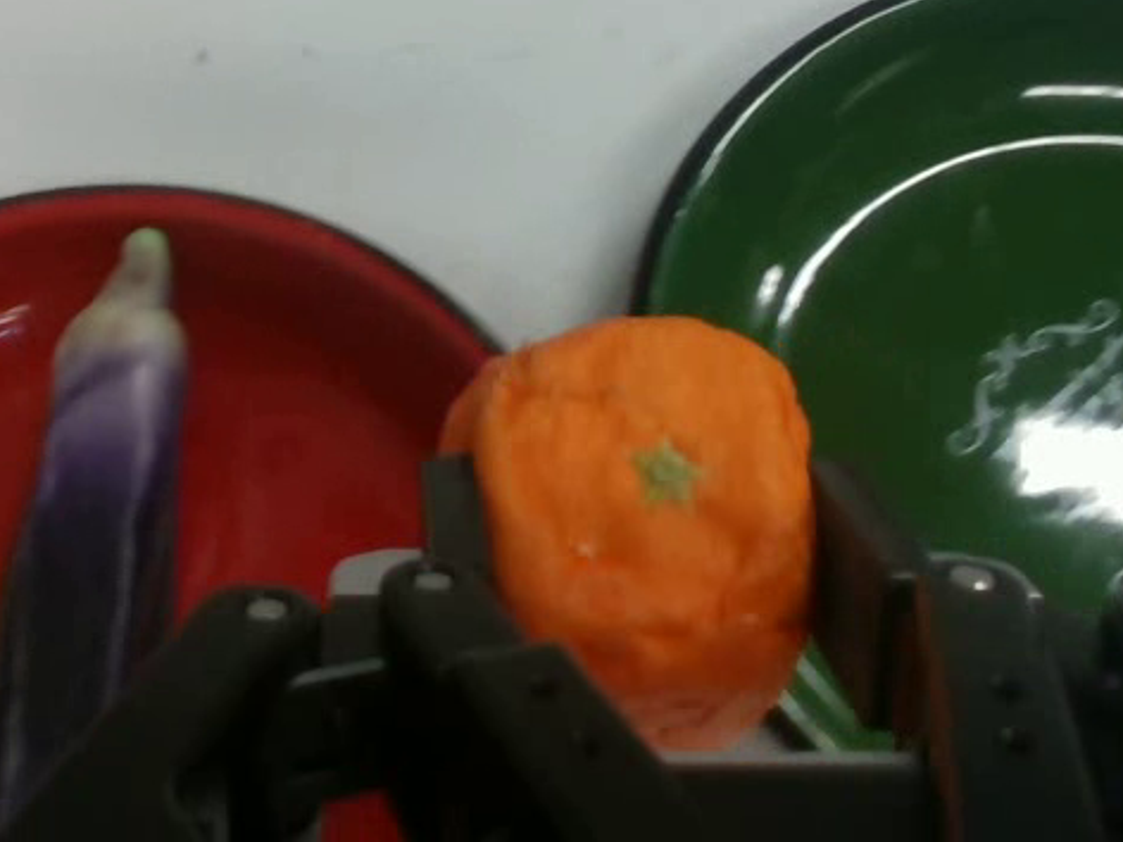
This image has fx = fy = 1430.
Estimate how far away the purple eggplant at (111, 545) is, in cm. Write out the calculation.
True size ≈ 3.3 cm
Edge pixels: (24, 528), (173, 558)
Size in pixels = √((173 - 24)² + (558 - 528)²) = 152 px
Distance = focal length · true size / size in pixels = 1430 · 3.3 / 152 = 31.0 cm
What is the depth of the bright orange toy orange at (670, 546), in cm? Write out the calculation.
True size ≈ 5.2 cm
Edge pixels: (581, 329), (745, 729)
Size in pixels = √((745 - 581)² + (729 - 329)²) = 432 px
Distance = focal length · true size / size in pixels = 1430 · 5.2 / 432 = 17.2 cm
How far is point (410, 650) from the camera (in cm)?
12.8
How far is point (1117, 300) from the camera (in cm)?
33.3
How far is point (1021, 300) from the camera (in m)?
0.34
